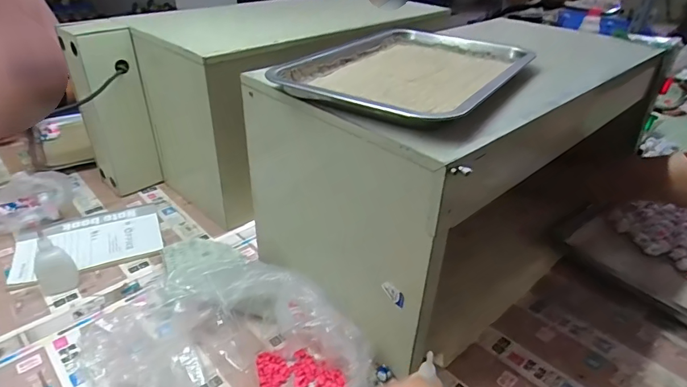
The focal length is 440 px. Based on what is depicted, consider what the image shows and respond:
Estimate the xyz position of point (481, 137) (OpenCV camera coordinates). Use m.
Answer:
(0.120, -0.049, 0.379)

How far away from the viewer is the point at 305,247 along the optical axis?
63.0cm

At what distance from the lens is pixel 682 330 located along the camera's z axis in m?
0.511

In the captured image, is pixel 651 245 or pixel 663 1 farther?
pixel 663 1

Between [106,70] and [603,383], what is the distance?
2.586 feet

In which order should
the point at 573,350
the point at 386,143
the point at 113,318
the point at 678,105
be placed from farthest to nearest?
the point at 678,105, the point at 573,350, the point at 113,318, the point at 386,143

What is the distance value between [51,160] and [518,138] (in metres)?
0.895

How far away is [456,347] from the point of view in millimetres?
521

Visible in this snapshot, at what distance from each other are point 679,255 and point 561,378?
28.8 centimetres

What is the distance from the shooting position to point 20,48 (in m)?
1.046

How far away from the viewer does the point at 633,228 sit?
2.163ft

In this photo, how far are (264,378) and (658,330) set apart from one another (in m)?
0.469

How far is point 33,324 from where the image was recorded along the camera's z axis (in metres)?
0.540

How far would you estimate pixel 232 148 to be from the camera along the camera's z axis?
2.116 ft

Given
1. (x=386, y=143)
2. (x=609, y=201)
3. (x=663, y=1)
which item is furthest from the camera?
(x=663, y=1)

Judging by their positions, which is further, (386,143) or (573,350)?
(573,350)

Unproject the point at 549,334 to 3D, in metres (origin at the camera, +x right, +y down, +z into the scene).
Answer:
(0.252, 0.173, 0.534)

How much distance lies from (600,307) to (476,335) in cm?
17.0

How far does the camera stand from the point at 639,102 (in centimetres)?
67.5

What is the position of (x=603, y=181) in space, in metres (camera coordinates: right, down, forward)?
(0.429, -0.019, 0.722)

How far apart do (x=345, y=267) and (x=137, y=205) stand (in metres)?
0.388

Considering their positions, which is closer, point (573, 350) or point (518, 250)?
point (573, 350)

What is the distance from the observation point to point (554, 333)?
0.534m
